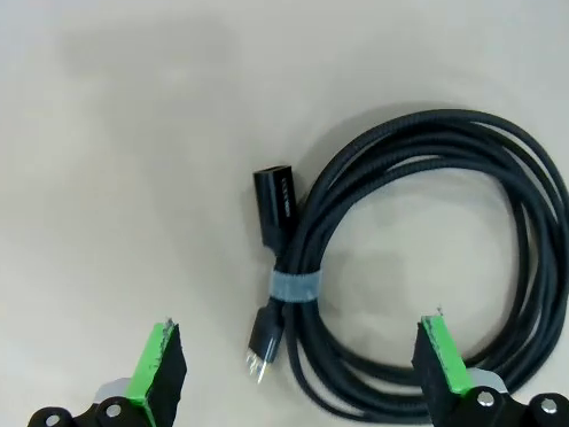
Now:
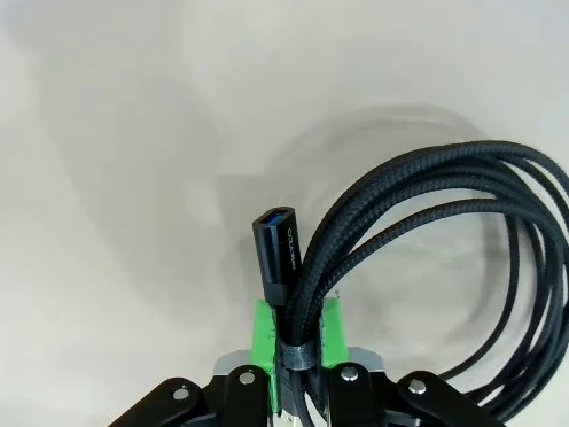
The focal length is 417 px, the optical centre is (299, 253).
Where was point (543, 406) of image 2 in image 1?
out of view
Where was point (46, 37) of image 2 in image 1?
[77, 8]
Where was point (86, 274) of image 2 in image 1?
[78, 234]
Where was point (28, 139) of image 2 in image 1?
[46, 98]
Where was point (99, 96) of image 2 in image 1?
[115, 63]
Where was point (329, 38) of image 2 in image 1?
[330, 24]
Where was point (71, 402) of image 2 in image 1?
[47, 369]
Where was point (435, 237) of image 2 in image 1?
[426, 230]
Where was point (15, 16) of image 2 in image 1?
out of view
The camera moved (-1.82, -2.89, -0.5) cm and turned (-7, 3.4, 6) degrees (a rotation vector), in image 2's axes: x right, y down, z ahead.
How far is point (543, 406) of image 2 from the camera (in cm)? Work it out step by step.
In image 1: out of view, so can't triangulate
Depth: about 22.7 cm
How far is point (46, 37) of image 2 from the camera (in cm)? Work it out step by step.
In image 1: (77, 8)
Lens distortion: too large to triangulate
Depth: about 13.4 cm
